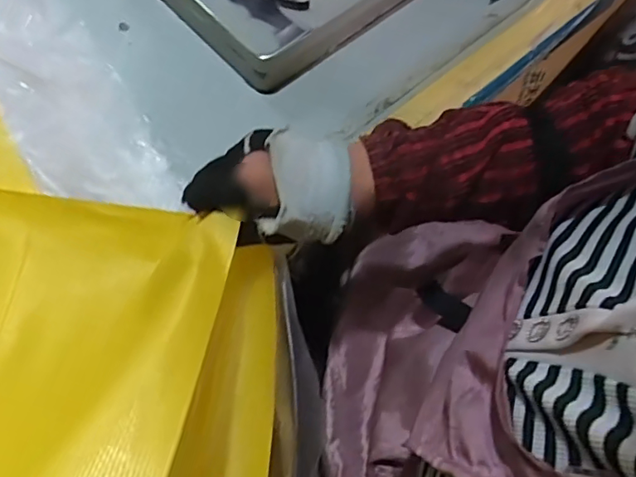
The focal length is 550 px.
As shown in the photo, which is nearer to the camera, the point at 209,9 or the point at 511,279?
the point at 511,279

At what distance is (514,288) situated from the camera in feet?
1.04

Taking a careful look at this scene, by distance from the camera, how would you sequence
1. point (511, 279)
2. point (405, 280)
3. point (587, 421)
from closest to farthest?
point (587, 421) → point (511, 279) → point (405, 280)

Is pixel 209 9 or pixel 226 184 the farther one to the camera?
pixel 209 9

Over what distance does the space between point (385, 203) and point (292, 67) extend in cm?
26.4

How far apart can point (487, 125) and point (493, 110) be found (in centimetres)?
2.0

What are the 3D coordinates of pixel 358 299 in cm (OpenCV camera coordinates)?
(4.4, 6.6, 59.3)

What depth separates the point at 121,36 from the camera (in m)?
0.61

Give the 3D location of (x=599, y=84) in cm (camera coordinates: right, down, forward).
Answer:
(20.4, -11.2, 40.0)

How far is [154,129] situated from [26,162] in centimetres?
12.3

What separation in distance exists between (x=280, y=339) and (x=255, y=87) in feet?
1.00

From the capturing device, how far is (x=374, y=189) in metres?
0.38

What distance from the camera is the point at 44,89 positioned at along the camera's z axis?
547mm

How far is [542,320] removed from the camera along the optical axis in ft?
0.96

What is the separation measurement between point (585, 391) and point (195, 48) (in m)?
0.53

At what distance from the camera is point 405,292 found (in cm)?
59.4

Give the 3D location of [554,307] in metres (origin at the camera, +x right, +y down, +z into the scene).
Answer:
(0.125, 0.036, 0.292)

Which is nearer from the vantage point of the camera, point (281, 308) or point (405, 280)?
point (281, 308)

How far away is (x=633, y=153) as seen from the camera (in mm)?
365

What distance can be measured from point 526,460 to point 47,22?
0.61 metres

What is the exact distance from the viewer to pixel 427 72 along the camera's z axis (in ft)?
2.02

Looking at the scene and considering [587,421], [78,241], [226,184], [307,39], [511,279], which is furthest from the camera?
[307,39]

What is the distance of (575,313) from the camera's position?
0.898 ft
